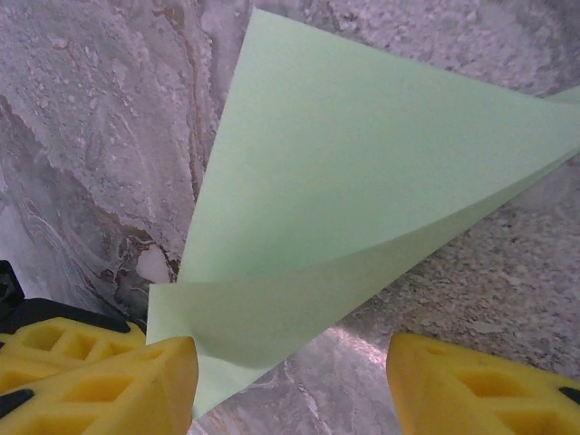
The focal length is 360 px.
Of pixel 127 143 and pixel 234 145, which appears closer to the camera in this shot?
pixel 234 145

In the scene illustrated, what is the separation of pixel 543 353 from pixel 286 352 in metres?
0.07

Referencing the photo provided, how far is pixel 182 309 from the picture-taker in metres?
0.12

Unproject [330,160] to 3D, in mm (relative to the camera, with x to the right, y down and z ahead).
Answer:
(10, -15, 94)

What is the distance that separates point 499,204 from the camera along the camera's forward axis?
2.99 inches

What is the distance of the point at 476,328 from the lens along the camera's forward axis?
0.271 ft

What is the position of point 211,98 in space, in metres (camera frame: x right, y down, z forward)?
(-0.025, -0.038, 0.112)

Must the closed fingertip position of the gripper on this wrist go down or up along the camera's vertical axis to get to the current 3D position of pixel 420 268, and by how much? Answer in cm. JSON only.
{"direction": "up", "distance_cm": 2.3}

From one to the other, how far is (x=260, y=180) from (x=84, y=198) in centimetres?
9.8

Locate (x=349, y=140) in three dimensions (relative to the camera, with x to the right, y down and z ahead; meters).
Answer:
(0.015, -0.020, 0.090)

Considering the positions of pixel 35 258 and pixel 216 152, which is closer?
pixel 216 152

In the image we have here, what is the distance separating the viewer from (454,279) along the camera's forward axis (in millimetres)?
83

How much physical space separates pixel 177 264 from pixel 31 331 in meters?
0.05

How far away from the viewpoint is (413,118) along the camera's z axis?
82mm

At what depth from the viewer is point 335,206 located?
95 millimetres

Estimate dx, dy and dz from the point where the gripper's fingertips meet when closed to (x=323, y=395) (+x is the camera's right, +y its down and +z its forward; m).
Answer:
(0.009, 0.019, 0.014)

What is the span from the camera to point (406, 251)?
88mm

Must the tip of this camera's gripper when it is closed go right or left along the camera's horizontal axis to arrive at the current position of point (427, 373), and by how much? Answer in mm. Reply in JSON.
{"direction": "right", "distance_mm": 26}

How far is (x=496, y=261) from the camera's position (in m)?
0.08

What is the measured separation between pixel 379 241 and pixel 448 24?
0.05 meters

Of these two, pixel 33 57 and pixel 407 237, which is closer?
pixel 407 237

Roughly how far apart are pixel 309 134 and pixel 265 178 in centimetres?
1.9

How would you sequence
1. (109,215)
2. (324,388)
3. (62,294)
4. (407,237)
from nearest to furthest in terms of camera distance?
(407,237), (324,388), (109,215), (62,294)

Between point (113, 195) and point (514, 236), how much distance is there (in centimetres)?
14.1

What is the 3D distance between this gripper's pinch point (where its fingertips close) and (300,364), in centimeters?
2.0

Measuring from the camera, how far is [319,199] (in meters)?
0.10

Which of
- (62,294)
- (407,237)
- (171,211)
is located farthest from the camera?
(62,294)
